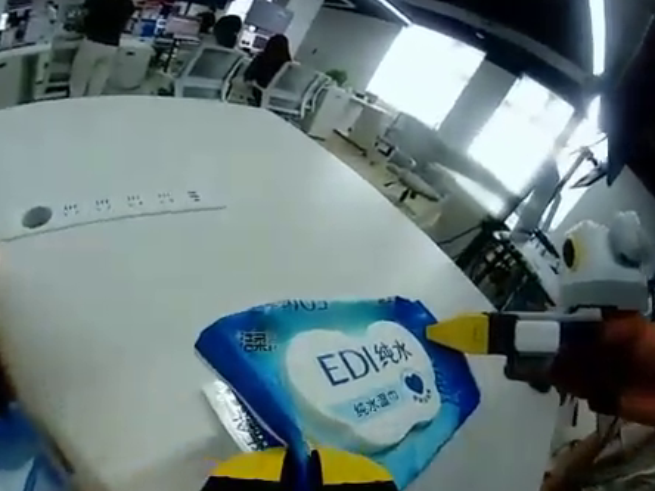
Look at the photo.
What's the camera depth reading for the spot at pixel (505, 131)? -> Around 337 cm
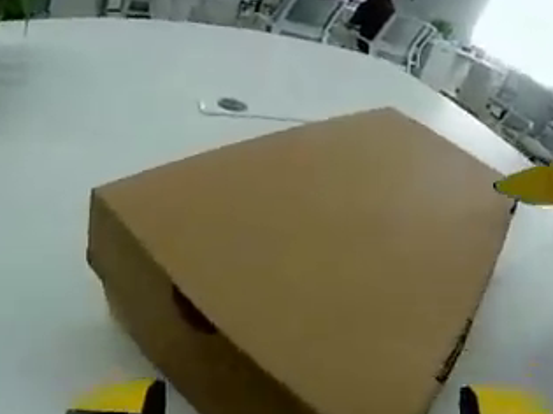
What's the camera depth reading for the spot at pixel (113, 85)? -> Around 46 cm
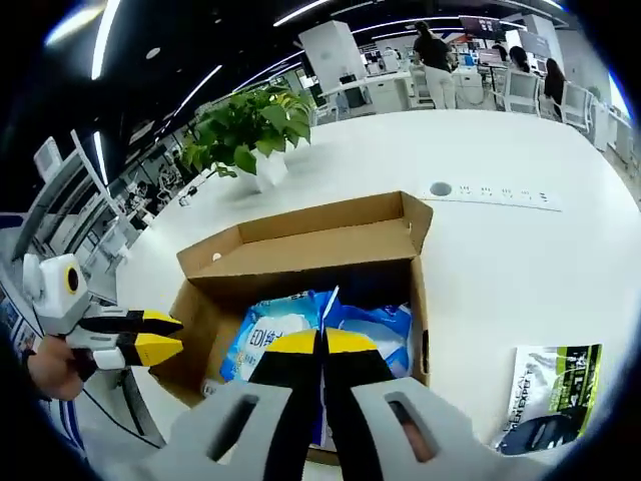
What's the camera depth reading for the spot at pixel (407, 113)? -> Around 67 cm
